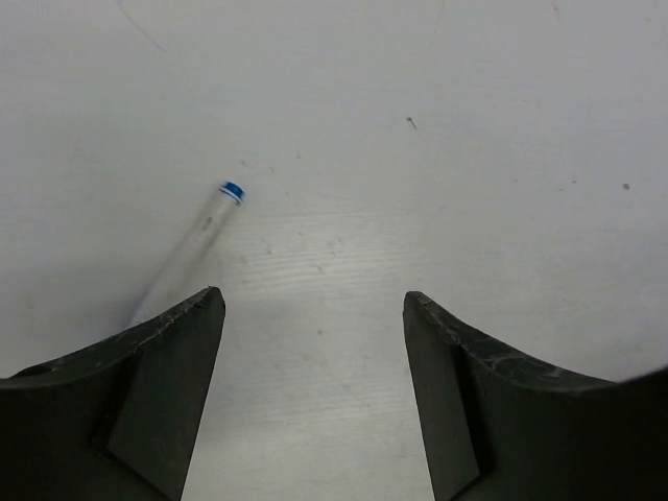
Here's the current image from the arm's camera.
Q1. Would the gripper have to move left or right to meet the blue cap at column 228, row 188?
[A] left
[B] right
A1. A

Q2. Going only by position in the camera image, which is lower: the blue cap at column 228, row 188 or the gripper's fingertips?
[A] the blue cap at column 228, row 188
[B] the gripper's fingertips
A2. B

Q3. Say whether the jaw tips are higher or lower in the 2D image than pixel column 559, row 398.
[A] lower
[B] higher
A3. B

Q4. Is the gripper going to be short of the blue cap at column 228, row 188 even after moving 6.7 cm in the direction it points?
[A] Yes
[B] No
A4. A

